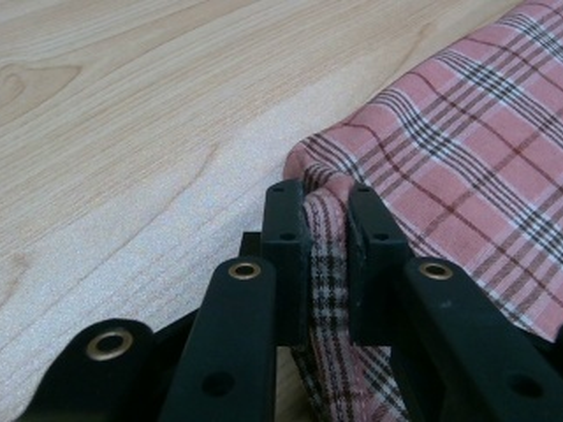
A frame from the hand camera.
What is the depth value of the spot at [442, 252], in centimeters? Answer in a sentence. Seen from the camera, the spot at [442, 252] lies at a depth of 9.6 centimeters.
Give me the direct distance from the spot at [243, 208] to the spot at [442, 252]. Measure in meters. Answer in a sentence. A straight line from the spot at [243, 208] to the spot at [442, 252] would be 0.058 meters long.
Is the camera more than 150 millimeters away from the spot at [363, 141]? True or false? False
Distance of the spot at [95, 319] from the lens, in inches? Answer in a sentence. From the lens, the spot at [95, 319] is about 3.9 inches away.
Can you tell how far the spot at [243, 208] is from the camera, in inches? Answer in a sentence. Along the camera's viewing axis, the spot at [243, 208] is 4.6 inches out.
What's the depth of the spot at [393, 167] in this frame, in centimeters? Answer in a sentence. Along the camera's viewing axis, the spot at [393, 167] is 10.8 centimeters out.
